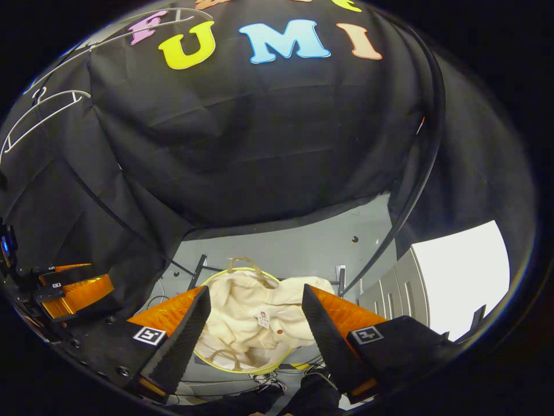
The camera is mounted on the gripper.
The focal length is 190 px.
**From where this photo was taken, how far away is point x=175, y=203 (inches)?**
42.7

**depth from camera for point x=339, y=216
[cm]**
124.9

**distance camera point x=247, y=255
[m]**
1.066

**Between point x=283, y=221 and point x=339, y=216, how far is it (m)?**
0.396

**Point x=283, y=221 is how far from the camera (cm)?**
125.6

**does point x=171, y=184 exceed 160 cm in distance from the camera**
no

